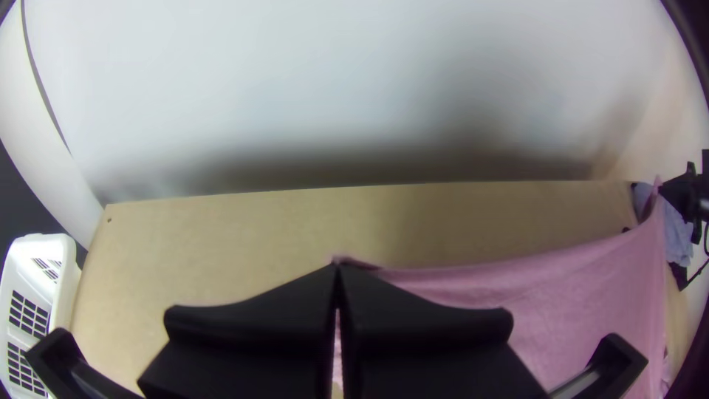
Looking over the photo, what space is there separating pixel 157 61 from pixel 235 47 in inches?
5.66

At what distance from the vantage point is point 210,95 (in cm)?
35.5

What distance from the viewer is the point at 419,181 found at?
0.531 meters

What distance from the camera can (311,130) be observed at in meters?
0.424

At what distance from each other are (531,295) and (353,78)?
363 mm

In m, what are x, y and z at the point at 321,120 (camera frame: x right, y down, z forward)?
(-0.025, -0.141, 0.410)

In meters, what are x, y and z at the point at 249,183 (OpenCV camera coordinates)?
(-0.182, -0.044, 0.509)

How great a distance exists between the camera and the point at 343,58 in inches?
12.92

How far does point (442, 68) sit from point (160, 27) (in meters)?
0.448

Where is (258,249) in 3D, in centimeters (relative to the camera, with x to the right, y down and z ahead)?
(-6.7, 3.8, 20.7)

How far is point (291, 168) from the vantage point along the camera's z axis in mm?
485

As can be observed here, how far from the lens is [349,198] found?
24.3 cm

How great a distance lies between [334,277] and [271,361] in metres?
0.047

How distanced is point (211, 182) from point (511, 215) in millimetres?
536

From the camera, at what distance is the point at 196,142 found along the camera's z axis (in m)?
0.422

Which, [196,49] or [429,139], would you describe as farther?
[429,139]

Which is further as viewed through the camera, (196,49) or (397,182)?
(397,182)

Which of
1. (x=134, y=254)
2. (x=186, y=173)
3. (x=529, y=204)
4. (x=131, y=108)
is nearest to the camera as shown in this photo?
(x=134, y=254)

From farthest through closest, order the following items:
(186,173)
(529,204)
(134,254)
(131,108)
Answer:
(186,173) > (131,108) > (529,204) > (134,254)

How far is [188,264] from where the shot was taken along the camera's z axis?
0.639 feet

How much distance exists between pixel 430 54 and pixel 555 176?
1.807 feet

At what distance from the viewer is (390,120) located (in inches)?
16.32

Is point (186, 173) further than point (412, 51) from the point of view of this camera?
Yes
